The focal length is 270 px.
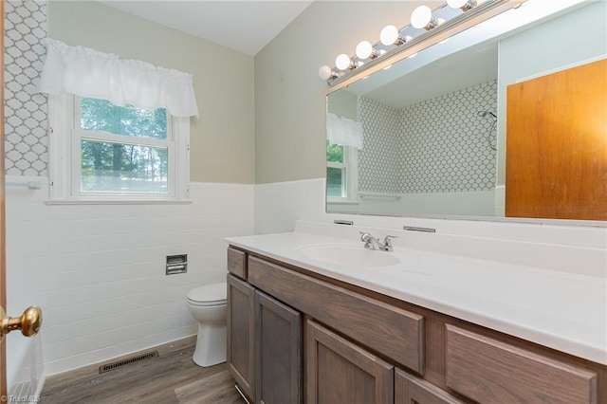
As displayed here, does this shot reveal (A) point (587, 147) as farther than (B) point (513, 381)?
Yes

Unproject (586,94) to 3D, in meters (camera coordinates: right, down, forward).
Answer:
(0.88, -0.33, 0.83)

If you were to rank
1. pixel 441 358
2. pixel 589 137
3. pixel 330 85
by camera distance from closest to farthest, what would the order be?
pixel 441 358 → pixel 589 137 → pixel 330 85

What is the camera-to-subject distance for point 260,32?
2166 millimetres

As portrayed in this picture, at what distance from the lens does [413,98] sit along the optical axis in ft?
4.32

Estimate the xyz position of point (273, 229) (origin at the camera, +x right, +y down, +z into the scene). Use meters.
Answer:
(-0.25, 0.22, 2.23)

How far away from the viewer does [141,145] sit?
2023mm

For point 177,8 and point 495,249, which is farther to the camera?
point 177,8

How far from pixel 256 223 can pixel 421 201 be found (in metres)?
1.58

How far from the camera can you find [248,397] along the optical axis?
4.56 feet

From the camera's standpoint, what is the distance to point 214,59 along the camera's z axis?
2314 mm

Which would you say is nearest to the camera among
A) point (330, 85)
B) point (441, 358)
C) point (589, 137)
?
point (441, 358)

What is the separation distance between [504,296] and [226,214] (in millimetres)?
2097

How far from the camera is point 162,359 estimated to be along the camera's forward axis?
1.87 metres

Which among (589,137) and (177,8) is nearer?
(589,137)

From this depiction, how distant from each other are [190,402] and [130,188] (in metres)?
1.46

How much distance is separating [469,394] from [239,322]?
1155 millimetres

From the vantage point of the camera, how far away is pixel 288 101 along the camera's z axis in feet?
6.81

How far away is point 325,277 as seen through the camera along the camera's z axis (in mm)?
927

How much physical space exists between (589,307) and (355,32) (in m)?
1.58

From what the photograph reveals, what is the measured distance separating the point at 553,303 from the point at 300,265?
27.5 inches

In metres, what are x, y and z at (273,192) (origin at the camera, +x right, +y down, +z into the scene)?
(-0.25, -0.08, 2.25)

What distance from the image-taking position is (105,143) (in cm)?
190
